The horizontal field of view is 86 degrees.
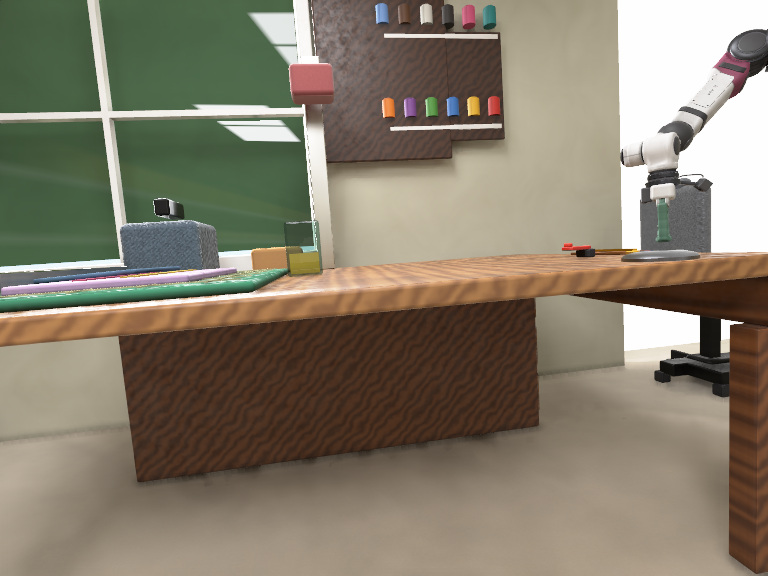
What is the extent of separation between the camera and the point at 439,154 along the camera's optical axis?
2.255 metres

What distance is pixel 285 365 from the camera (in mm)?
1651

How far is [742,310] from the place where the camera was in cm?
99.4

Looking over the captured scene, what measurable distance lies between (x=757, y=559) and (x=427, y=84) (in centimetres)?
224.6

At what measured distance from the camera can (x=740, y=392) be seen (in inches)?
38.60

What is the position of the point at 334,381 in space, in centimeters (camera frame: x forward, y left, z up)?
(168.7, 20.5, -38.6)

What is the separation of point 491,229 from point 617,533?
1.638 metres

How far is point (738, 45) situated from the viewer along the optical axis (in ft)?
3.611

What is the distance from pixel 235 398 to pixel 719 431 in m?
1.985

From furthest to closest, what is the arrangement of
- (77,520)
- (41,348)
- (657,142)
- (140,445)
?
(41,348) → (140,445) → (77,520) → (657,142)

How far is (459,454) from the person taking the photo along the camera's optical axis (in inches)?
64.91

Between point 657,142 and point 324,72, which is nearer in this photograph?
point 657,142

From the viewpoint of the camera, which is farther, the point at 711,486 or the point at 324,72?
the point at 324,72

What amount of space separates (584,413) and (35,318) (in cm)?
206.9

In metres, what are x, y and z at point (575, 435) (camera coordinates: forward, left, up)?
(1.739, -0.816, -0.628)

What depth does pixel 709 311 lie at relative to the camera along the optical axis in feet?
3.544

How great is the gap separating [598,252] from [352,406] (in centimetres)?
111.7

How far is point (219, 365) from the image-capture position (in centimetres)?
161.2

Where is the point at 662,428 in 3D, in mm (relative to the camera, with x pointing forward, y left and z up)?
(1746, -1191, -601)

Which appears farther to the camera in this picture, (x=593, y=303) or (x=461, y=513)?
(x=593, y=303)

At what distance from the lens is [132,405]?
1.575 meters

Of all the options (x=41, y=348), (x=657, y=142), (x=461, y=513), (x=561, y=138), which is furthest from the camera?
(x=561, y=138)

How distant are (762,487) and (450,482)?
2.791 ft
